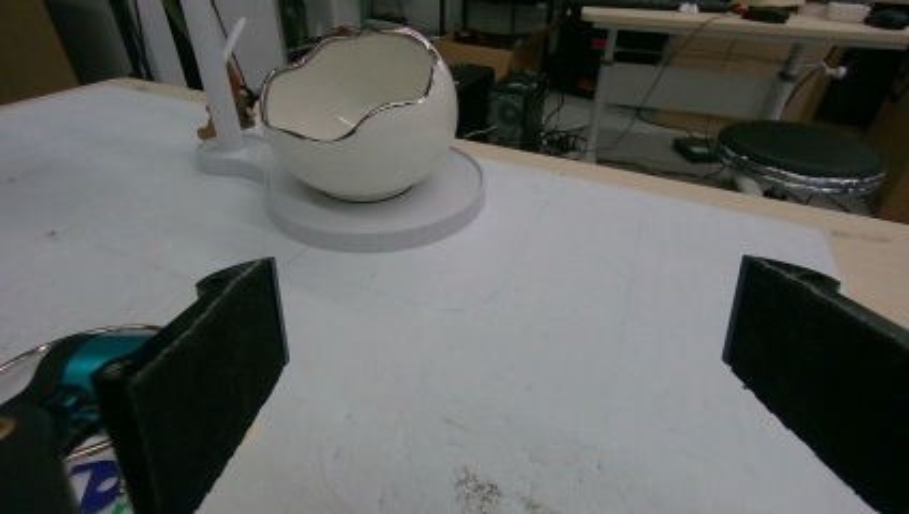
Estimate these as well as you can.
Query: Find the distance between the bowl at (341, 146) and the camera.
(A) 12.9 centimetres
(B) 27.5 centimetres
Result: B
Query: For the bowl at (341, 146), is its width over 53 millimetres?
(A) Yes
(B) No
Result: A
